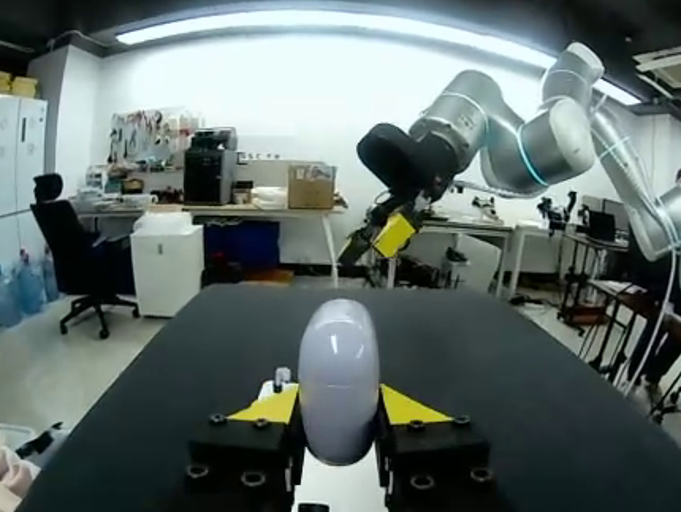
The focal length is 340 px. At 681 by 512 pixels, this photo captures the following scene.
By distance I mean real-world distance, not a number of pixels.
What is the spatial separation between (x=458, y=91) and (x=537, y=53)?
10.109 ft

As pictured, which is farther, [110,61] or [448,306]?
[110,61]

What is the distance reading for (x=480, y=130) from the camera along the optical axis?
411 mm

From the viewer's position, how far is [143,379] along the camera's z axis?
355 mm

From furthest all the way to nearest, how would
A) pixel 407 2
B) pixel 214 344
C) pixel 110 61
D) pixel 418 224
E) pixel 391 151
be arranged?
pixel 110 61 → pixel 407 2 → pixel 214 344 → pixel 391 151 → pixel 418 224

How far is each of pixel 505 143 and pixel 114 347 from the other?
7.134 ft

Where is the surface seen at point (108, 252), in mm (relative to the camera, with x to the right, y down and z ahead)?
(-1655, -31, 1972)

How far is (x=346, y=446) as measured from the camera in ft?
0.31

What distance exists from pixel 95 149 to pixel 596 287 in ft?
14.27

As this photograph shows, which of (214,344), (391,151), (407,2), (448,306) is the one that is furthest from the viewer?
(407,2)

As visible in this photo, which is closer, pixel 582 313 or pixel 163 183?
pixel 582 313

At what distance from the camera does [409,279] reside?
2926 mm

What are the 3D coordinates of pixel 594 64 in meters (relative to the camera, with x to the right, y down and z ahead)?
(0.528, -0.406, 0.459)

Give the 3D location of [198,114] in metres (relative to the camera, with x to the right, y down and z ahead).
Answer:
(-1.393, -1.389, 2.871)

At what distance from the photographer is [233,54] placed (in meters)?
2.77

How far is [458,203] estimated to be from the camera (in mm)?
2716

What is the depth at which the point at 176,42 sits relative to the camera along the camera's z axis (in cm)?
271.4

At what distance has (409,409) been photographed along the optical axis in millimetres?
93

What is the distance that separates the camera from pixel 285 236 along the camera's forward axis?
3.14 meters

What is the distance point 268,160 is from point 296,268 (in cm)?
106.7

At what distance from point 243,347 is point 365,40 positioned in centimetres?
324.8

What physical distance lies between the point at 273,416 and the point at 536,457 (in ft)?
1.05

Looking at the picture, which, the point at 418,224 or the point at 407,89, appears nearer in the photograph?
the point at 418,224
